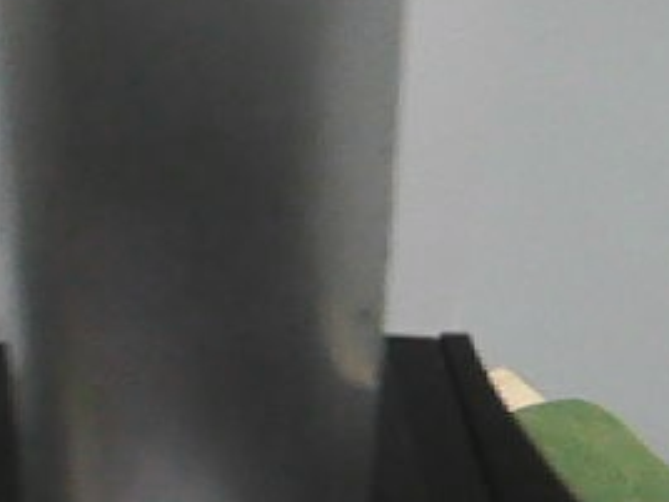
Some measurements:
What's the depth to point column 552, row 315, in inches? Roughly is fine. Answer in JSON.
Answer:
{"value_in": 65}
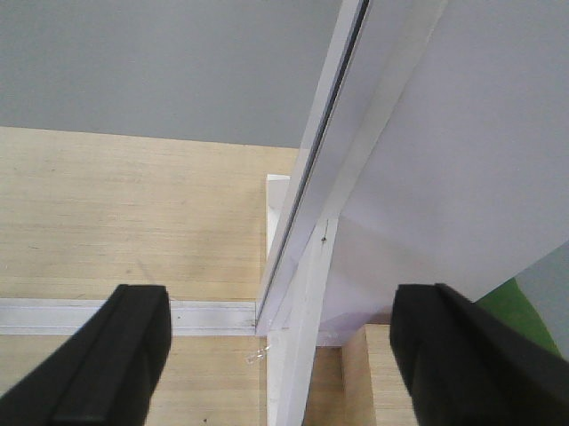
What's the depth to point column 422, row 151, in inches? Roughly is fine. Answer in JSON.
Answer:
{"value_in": 20}
